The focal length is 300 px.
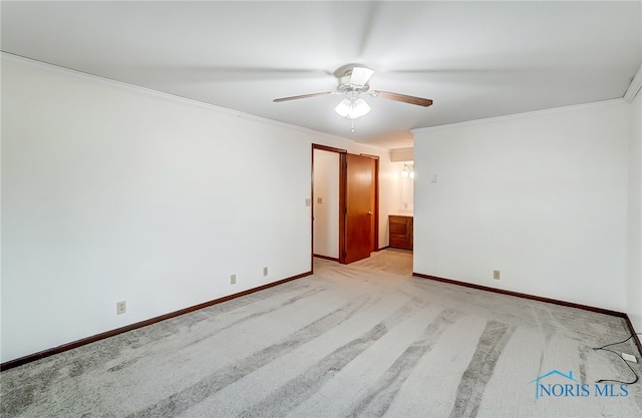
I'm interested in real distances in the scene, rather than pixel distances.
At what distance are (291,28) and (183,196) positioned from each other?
6.99 ft

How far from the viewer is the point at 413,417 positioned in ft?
5.69

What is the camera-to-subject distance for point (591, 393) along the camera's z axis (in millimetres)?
1946

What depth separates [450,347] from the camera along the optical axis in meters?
2.51

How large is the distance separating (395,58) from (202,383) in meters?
2.64

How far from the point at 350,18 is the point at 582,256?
3.58 metres

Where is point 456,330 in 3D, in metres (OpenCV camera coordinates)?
(1.28, 1.15, 2.82)

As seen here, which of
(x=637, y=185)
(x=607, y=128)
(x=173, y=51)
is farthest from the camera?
(x=607, y=128)

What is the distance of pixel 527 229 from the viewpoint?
3.66 meters

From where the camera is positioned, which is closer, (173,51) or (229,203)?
(173,51)

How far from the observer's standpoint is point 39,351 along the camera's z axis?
233 cm

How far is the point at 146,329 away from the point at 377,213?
4695 millimetres

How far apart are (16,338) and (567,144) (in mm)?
5477

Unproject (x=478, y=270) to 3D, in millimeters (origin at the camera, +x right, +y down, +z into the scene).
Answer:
(2157, 835, 4070)

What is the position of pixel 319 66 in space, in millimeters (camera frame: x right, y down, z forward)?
(-11, -1084, 2270)

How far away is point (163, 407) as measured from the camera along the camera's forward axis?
1818 mm

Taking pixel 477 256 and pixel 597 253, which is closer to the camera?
pixel 597 253

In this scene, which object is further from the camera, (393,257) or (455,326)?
(393,257)

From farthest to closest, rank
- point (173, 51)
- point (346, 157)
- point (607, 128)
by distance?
point (346, 157) > point (607, 128) > point (173, 51)

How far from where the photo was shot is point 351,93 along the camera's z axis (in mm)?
2393

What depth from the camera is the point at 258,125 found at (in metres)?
3.88

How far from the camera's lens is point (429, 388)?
199 centimetres

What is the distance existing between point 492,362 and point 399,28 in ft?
8.06
